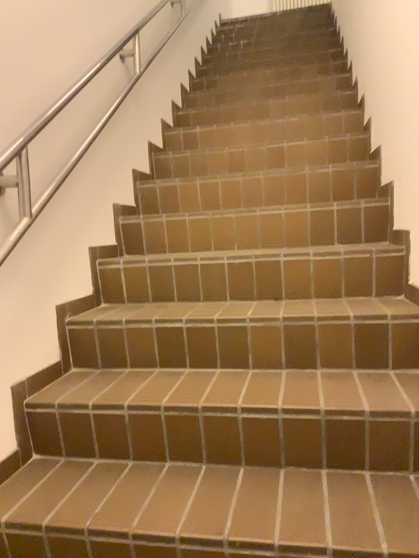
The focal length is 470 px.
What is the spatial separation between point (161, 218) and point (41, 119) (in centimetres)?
71

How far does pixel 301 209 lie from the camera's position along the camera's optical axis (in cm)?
206

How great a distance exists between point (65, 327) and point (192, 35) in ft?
10.2

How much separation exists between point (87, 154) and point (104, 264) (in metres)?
0.45

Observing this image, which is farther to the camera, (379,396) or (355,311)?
(355,311)

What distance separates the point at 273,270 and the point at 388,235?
0.51 metres

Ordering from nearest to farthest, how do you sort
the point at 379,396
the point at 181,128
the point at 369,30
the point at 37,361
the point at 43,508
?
1. the point at 43,508
2. the point at 379,396
3. the point at 37,361
4. the point at 369,30
5. the point at 181,128

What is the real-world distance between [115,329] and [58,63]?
3.18 ft

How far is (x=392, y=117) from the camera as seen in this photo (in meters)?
1.78

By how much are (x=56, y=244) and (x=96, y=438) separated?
667 mm

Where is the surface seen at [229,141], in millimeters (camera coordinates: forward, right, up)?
(2713, 120, 766)

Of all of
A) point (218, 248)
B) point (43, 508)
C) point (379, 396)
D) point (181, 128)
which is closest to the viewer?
point (43, 508)

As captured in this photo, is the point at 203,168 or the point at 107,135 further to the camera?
the point at 203,168

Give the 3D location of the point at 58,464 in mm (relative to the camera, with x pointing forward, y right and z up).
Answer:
(1342, -432, -553)

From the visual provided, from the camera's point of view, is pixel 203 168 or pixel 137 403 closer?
pixel 137 403

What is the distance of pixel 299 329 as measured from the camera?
1.48 metres

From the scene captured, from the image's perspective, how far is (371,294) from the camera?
166cm

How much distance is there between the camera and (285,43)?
4.18 metres

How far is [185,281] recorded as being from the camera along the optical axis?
1.80 metres

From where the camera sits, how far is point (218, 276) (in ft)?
5.81

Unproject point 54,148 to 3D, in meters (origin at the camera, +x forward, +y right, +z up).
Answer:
(1.62, -0.54, 0.43)

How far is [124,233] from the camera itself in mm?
2104

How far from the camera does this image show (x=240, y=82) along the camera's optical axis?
11.6ft
